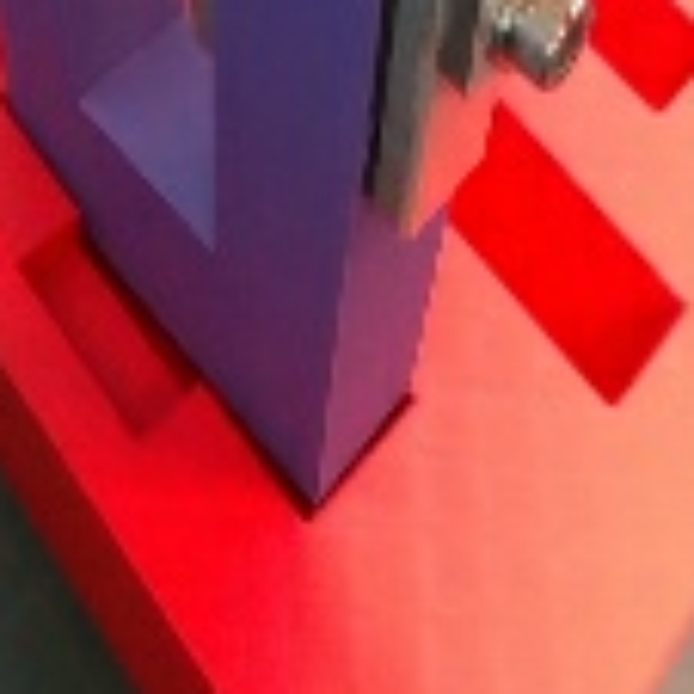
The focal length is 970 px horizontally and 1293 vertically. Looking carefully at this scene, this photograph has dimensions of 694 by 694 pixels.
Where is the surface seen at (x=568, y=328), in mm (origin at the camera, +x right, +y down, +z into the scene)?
(61, -4, 271)

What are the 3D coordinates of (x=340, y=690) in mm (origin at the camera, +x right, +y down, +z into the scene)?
(-1, 48, 181)

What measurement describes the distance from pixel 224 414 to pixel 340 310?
5.4 cm

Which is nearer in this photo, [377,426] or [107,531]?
[107,531]

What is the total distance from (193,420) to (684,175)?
0.14 metres

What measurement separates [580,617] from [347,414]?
0.06 metres

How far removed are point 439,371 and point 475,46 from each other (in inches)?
4.18

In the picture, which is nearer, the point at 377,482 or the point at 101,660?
the point at 377,482

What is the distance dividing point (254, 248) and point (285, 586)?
5.1 centimetres

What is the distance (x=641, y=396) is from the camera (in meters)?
0.22

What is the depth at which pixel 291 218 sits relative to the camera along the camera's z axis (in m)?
0.15

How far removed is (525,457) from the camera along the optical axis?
210mm

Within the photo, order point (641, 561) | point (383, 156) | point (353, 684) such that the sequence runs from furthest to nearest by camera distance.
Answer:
point (641, 561) → point (353, 684) → point (383, 156)

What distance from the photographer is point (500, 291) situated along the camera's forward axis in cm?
22.7

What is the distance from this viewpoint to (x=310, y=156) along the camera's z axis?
0.14 metres

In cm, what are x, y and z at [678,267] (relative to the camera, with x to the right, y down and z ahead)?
(8.1, -1.5, 24.1)

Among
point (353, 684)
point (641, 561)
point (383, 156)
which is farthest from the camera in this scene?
point (641, 561)

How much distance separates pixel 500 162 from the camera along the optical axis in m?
0.26

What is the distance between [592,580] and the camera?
202 millimetres

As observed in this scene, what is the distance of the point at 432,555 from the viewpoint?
19.6 centimetres

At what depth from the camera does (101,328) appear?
23.3 cm

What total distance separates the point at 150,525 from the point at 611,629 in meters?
0.09

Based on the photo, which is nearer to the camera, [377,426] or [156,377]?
[377,426]
